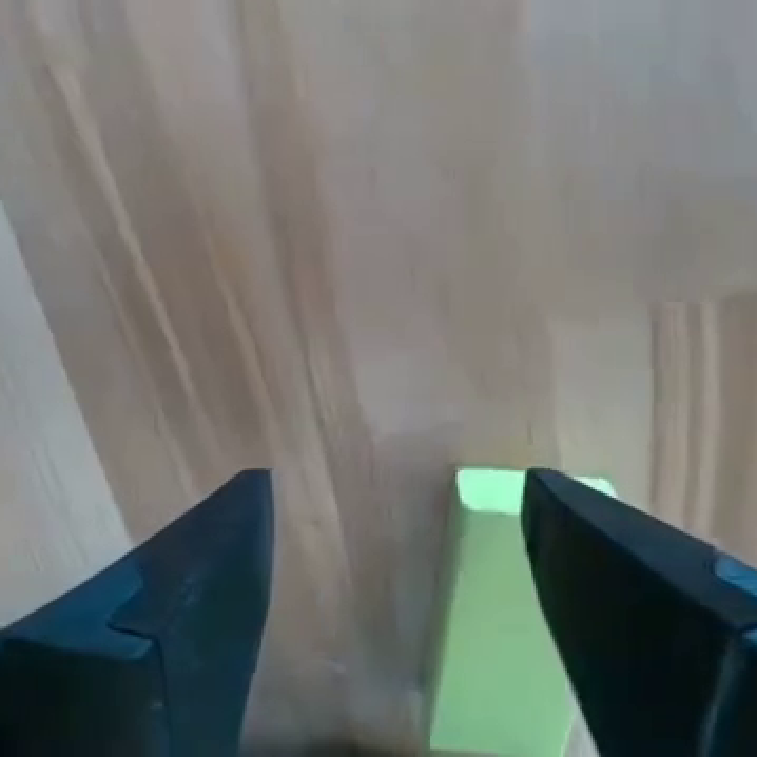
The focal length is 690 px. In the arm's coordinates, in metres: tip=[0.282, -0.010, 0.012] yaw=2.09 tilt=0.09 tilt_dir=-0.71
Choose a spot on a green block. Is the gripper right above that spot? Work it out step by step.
Green block: pixel (500, 610)
Going straight down, the gripper lands at: (409, 432)
Error right in the image ≈ 0.018 m
Error up in the image ≈ -0.032 m
Image right, in the arm's axes = (cos(yaw), sin(yaw)) = (cos(2.09), sin(2.09)) = (-0.496, 0.868)
Image up, in the arm's axes = (-sin(yaw), cos(yaw)) = (-0.868, -0.496)
Move = error right * image right + error up * image up = 0.018 * (-0.496, 0.868) + (-0.032) * (-0.868, -0.496) = (0.019, 0.031) m
Goal = tip + move = (0.282, -0.010) + (0.019, 0.031) = (0.301, 0.021) m
Distance to move = sqrt(0.019^2 + 0.031^2) = 0.036 m
Lined up (within 0.02 m)? 0.036 >= 0.02, so no
